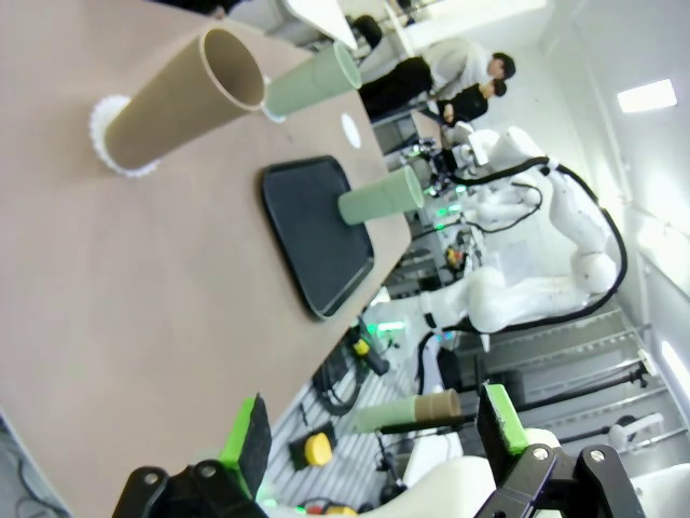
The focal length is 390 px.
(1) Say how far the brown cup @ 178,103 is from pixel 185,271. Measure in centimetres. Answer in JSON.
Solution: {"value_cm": 18.8}
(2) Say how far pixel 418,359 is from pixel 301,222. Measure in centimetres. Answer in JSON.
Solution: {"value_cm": 76.3}
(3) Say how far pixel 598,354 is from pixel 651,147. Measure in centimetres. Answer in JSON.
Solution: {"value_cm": 236.9}
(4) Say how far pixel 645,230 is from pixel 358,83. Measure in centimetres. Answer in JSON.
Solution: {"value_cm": 383.2}
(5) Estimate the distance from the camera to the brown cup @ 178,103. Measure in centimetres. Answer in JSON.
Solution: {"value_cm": 28.6}
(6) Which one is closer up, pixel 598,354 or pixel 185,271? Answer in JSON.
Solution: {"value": "pixel 185,271"}
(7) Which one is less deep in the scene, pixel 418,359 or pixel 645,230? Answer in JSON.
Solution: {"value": "pixel 418,359"}
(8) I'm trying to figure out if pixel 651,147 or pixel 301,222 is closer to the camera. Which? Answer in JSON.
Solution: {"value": "pixel 301,222"}
